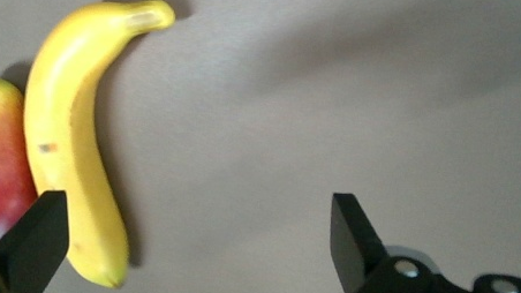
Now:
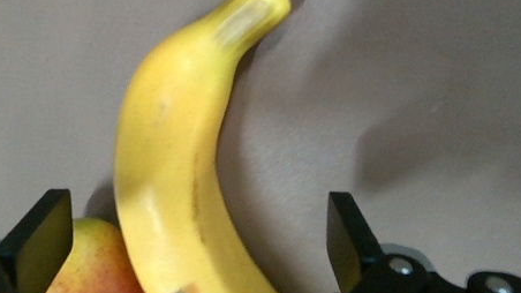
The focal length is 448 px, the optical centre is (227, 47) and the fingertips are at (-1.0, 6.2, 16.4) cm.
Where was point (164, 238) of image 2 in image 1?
[48, 114]
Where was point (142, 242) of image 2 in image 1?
[34, 111]
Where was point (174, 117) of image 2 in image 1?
[82, 52]
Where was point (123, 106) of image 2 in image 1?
[51, 35]
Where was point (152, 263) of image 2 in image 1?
[36, 124]
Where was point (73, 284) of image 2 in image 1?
out of view
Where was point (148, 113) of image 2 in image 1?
[66, 43]
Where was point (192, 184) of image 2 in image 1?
[77, 92]
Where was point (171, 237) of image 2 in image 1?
[53, 115]
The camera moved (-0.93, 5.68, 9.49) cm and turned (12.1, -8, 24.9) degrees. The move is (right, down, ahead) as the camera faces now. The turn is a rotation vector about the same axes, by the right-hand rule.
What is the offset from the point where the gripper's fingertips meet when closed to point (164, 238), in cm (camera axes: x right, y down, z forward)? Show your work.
In image 1: (48, 114)
Lens distortion: small
Corrected for the turn = (48, 114) rotated by (-12.1, 8, -24.9) degrees = (172, 268)
Shift in y = 268 − 238 = 30 px
Pixels from centre = 268 − 47 = 221 px
Depth = (focal length × move down − pixels from centre × move ahead) ÷ shift = (448 × 5.68 − 221 × 9.49) ÷ 30 = (2544.64 − 2097.29) ÷ 30 = 447.35 ÷ 30 = 14.9 cm
Right of the camera = (x − centre x) × depth ÷ focal length = (164 − 227) × 14.9 ÷ 448 = -2.1 cm
Down from the camera = (y − centre y) × depth ÷ focal length = (238 − 47) × 14.9 ÷ 448 = 6.4 cm
Offset = (right, down, depth) − fingertips = (-2.1, 6.4, 14.9) − (-1.0, 6.2, 16.4) = (-1.1, 0.2, -1.5) cm
Between the fingers? yes
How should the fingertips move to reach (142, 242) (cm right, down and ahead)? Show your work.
In image 1: (34, 111)
Lens distortion: small
Corrected for the turn = (34, 111) rotated by (-12.1, 8, -24.9) degrees = (158, 270)
Shift in y = 270 − 242 = 28 px
Pixels from centre = 270 − 47 = 223 px
Depth = (focal length × move down − pixels from centre × move ahead) ÷ shift = (448 × 5.68 − 223 × 9.49) ÷ 28 = (2544.64 − 2116.27) ÷ 28 = 428.37 ÷ 28 = 15.3 cm
Right of the camera = (x − centre x) × depth ÷ focal length = (142 − 227) × 15.3 ÷ 448 = -2.9 cm
Down from the camera = (y − centre y) × depth ÷ focal length = (242 − 47) × 15.3 ÷ 448 = 6.7 cm
Offset = (right, down, depth) − fingertips = (-2.9, 6.7, 15.3) − (-1.0, 6.2, 16.4) = (-1.9, 0.5, -1.1) cm
Between the fingers? yes
